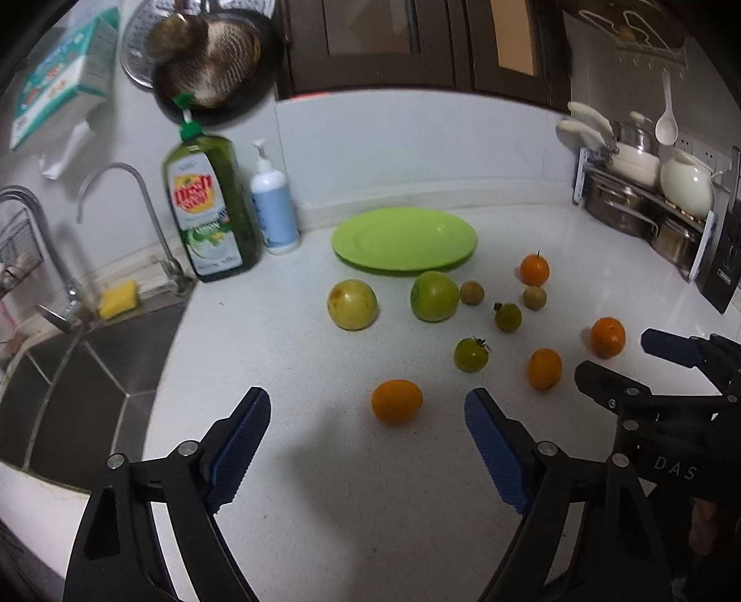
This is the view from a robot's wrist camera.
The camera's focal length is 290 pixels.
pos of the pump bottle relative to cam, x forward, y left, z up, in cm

(39.2, 13.9, 16.2)

